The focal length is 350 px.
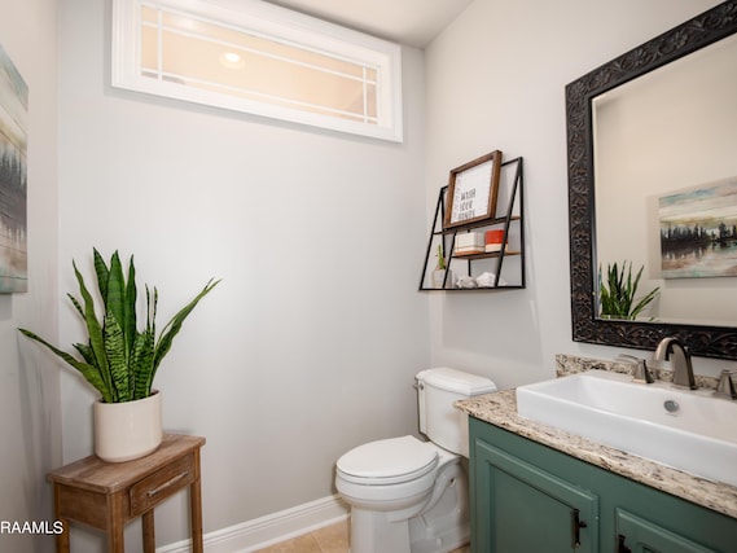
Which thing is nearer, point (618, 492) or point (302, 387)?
point (618, 492)

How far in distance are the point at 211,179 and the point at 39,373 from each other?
1.05 metres

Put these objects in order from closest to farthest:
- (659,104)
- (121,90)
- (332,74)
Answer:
(659,104) → (121,90) → (332,74)

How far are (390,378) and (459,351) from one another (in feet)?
1.48

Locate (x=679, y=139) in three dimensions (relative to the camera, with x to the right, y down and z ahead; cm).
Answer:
(102, -45, 117)

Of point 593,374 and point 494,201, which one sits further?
point 494,201

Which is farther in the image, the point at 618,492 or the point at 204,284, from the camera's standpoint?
the point at 204,284

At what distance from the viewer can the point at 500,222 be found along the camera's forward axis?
5.71ft

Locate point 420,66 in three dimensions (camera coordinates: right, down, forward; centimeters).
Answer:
(34, -139, 234)

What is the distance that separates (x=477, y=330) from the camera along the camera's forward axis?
6.33 ft

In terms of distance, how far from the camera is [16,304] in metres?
1.08

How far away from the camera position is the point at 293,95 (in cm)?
205

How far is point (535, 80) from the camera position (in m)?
1.62

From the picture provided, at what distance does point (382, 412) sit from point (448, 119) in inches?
71.3

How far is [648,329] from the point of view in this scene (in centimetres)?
123

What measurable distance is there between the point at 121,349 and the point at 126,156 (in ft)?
2.96

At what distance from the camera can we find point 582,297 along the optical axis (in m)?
1.41

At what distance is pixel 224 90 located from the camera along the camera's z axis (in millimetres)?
1842

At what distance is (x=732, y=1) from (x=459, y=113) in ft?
3.78

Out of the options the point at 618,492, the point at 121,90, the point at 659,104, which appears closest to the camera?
the point at 618,492

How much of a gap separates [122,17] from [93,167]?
27.7 inches

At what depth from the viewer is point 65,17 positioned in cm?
149

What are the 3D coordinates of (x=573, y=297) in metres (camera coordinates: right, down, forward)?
(0.83, 0.08, 1.44)
